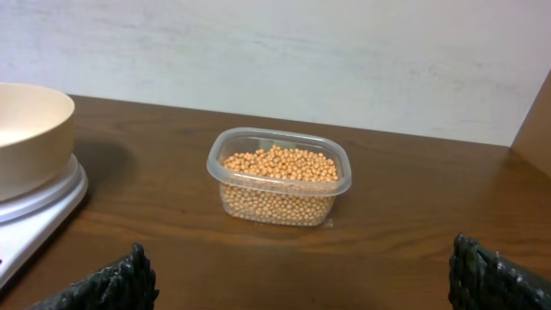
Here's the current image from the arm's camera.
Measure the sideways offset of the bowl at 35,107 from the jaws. Left 29.0 cm.
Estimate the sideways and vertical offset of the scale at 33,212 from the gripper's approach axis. Left 24.6 cm, down 8.5 cm.
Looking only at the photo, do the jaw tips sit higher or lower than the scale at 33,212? Lower.
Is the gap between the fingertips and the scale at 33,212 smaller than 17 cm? No.
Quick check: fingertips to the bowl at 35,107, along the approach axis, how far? 25.6 cm.
